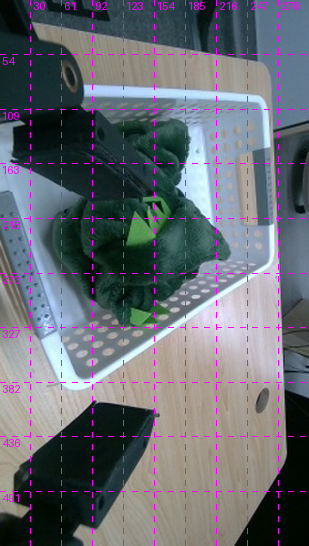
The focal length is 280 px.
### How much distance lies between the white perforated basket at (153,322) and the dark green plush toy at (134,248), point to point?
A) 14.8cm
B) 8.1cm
B)

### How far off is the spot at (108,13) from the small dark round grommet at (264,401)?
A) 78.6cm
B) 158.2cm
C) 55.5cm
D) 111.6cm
D)

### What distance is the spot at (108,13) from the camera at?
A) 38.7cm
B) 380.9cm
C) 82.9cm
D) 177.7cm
C)

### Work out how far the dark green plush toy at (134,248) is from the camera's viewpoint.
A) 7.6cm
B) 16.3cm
B)

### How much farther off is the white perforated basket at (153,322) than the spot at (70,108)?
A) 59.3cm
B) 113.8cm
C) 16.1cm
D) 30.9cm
C)

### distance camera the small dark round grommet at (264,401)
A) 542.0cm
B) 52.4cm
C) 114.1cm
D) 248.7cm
B)

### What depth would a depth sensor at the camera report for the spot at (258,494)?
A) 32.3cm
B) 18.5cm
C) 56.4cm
C)

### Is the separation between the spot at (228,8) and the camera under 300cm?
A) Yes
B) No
A)

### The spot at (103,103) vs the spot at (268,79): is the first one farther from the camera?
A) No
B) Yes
A)

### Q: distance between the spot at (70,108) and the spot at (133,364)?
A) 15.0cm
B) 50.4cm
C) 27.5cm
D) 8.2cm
C)

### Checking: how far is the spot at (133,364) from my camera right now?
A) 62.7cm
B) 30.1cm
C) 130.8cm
B)

